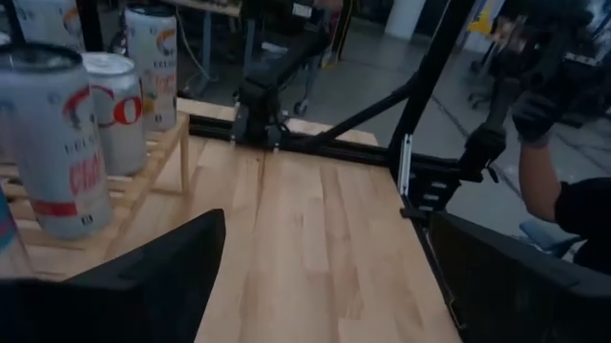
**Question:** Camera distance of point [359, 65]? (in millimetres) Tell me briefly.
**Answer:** Along the camera's viewing axis, point [359, 65] is 4789 mm out.

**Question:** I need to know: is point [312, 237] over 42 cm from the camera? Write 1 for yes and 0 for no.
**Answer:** 1

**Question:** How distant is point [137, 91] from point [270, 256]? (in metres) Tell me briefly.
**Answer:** From point [270, 256] to point [137, 91] it is 0.320 m.

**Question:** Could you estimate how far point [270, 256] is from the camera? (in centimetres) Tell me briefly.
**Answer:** Point [270, 256] is at a depth of 51.5 cm.

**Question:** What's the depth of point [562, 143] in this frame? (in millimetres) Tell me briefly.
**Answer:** Point [562, 143] sits 4188 mm from the camera.

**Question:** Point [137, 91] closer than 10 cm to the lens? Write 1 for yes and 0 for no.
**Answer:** 0

